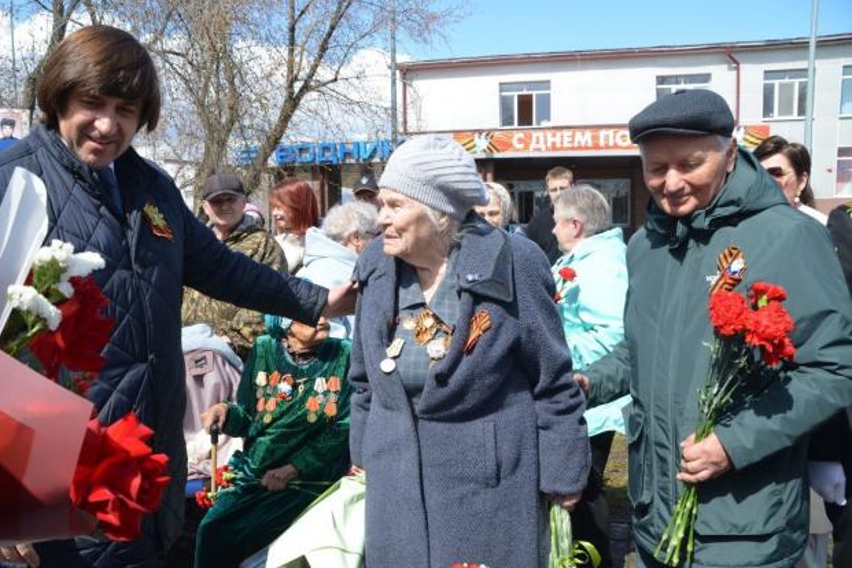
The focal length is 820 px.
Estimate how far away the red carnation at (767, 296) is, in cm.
197.7
